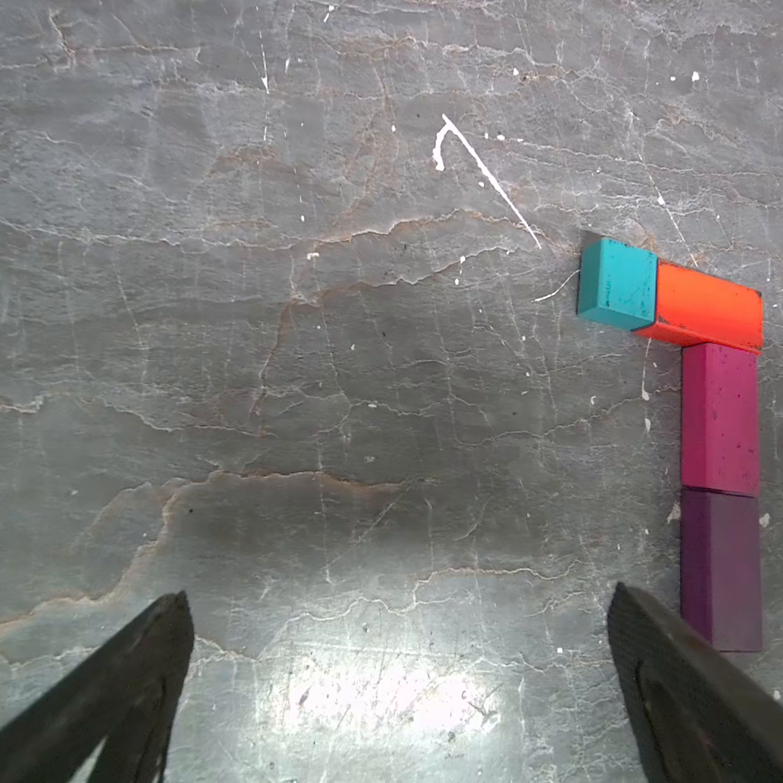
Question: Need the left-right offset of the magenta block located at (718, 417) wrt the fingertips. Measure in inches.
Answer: My estimate is 6 inches right.

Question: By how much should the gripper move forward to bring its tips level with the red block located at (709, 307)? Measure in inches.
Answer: Roughly 5 inches.

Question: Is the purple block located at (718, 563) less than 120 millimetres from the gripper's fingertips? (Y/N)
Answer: N

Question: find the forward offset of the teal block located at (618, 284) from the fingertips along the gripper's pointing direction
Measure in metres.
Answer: 0.12 metres forward.

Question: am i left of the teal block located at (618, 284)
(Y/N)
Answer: Y

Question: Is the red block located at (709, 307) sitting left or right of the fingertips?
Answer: Hmm, right.

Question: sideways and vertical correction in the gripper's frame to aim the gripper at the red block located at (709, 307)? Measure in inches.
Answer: It's 6 inches right and 1 inch up.

